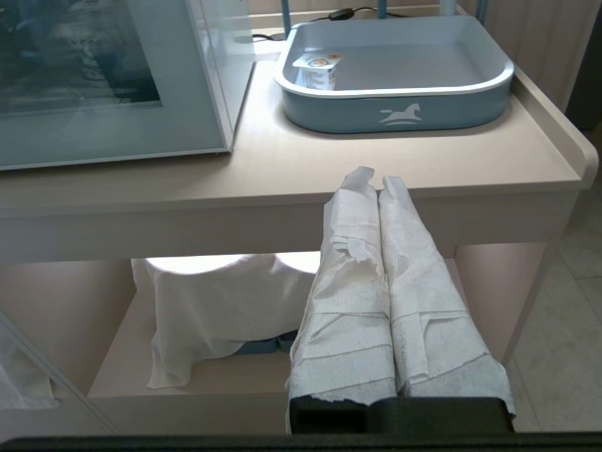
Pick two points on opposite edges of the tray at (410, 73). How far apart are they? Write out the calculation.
Real size ≈ 32.9 cm
Edge pixels: (275, 80), (513, 69)
Apparent size = sqrt((513 - 275)^2 + (80 - 69)^2) = 238 px
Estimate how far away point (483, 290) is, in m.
0.805
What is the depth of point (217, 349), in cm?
83.0
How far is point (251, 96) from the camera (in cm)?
64.7
